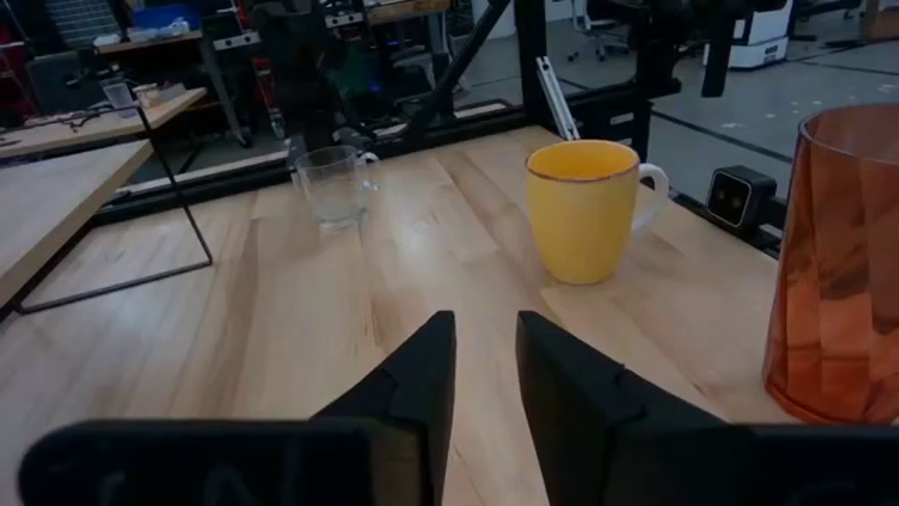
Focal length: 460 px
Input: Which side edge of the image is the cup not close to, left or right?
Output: Left
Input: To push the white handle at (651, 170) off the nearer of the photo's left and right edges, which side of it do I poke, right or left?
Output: Left
